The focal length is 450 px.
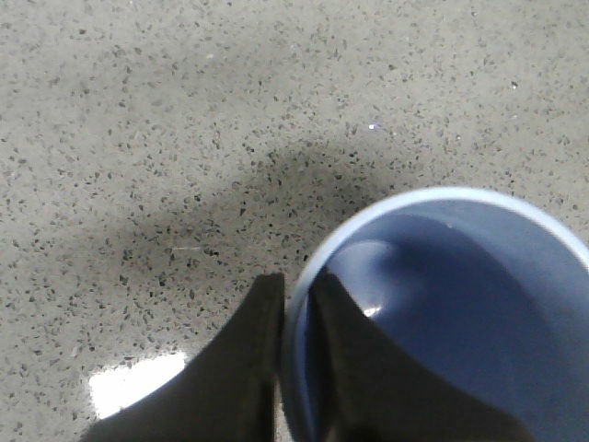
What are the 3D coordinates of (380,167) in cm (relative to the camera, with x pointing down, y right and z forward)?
(-1.6, 4.0, 21.3)

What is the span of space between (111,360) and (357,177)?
0.435 feet

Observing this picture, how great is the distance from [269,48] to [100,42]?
7.4 centimetres

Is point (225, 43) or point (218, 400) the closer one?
point (218, 400)

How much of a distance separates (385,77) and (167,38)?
10.2cm

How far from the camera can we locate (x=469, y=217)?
13.7cm

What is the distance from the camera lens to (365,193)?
0.211 meters

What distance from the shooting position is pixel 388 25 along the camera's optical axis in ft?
0.721

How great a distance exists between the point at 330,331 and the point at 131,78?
0.159 m

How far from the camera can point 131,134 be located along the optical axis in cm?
19.8

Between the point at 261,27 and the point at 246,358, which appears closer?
the point at 246,358

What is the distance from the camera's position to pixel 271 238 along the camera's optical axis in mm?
203

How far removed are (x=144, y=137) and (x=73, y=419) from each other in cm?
12.0

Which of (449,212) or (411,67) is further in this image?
(411,67)

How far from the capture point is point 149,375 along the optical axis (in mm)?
191

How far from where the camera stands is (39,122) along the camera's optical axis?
0.193 metres

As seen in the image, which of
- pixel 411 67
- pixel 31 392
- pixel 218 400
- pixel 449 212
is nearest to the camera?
pixel 218 400

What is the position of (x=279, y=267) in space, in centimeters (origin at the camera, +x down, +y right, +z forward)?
(3.0, -0.7, 20.2)

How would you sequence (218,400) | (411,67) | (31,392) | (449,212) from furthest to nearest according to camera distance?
1. (411,67)
2. (31,392)
3. (449,212)
4. (218,400)

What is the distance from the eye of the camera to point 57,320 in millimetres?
188

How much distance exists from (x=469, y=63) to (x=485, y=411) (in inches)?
7.74

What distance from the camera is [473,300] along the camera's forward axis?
0.159 meters

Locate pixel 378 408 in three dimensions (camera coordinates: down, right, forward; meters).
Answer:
(0.029, 0.012, 0.064)
